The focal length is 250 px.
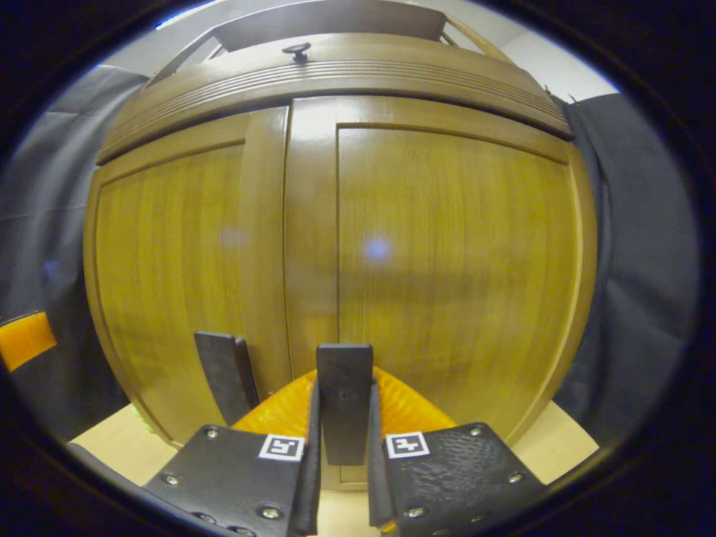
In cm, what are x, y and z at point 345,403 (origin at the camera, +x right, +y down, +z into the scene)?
(-0.6, 8.6, 11.6)

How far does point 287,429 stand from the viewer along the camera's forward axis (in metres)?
0.072

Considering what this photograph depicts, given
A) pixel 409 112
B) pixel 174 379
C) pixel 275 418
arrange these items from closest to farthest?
pixel 275 418
pixel 409 112
pixel 174 379

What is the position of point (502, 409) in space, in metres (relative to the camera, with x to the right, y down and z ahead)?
(0.174, 0.185, 0.198)

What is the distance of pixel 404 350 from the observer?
181 millimetres

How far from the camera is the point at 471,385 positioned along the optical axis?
0.189 m

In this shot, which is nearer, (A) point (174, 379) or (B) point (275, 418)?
(B) point (275, 418)

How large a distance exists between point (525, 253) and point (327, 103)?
22.0cm

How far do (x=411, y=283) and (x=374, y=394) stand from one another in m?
0.096

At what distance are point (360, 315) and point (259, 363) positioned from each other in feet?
0.322

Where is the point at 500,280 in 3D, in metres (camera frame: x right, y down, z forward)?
(0.120, 0.010, 0.176)

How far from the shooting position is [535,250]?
0.575ft

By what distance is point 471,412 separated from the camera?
0.640 ft

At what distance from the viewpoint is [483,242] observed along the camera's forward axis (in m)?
0.172

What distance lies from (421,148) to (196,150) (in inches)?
7.73

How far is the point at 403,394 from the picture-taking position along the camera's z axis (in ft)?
0.346

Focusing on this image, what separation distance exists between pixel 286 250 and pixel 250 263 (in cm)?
3.2

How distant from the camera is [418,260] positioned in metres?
0.172

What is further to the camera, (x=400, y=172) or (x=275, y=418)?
(x=400, y=172)

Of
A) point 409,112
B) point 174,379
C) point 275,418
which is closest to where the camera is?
point 275,418

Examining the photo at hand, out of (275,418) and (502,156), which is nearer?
(275,418)

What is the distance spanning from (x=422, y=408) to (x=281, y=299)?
0.420 ft

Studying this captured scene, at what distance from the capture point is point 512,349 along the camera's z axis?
18.7 centimetres
